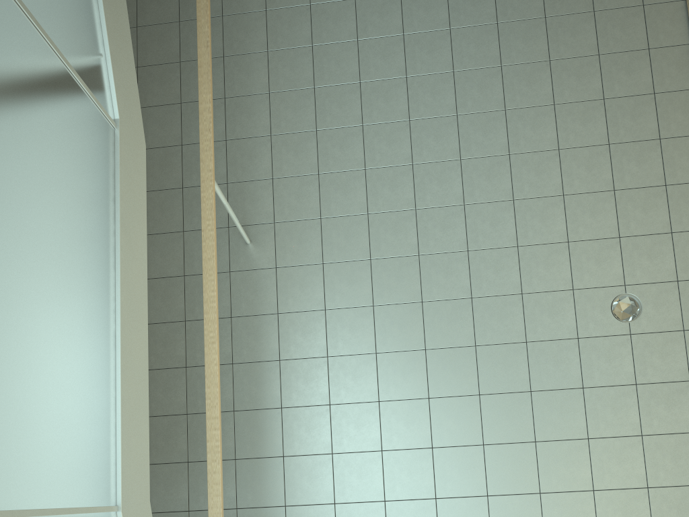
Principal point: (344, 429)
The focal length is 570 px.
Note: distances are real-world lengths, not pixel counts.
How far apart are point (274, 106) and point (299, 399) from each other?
211 centimetres

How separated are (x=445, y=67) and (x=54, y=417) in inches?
144

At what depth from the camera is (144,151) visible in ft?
8.29

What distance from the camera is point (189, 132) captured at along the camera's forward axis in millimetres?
4076

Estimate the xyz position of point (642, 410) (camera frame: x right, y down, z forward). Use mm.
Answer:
(1856, -117, 3564)

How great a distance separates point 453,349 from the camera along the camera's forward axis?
3.72 meters

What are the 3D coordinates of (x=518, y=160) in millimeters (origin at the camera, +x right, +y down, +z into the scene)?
(1162, -1798, 3820)

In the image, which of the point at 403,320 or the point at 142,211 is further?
the point at 403,320

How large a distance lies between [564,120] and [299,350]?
2.35m

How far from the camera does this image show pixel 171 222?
13.2 ft

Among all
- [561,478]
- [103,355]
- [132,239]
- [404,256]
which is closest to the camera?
[103,355]

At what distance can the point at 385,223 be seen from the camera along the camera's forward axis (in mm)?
3860

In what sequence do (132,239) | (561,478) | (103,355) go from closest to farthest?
1. (103,355)
2. (132,239)
3. (561,478)

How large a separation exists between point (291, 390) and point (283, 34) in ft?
8.47

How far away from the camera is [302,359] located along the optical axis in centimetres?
381

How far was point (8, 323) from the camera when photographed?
158 cm

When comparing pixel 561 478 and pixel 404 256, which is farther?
pixel 404 256

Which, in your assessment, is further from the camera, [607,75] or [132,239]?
[607,75]

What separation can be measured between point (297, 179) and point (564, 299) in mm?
1978

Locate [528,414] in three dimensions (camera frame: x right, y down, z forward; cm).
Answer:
(117, -10, 363)

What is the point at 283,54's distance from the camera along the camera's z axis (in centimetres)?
407

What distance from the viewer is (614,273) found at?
12.1 ft

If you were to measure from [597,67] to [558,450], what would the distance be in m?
2.60
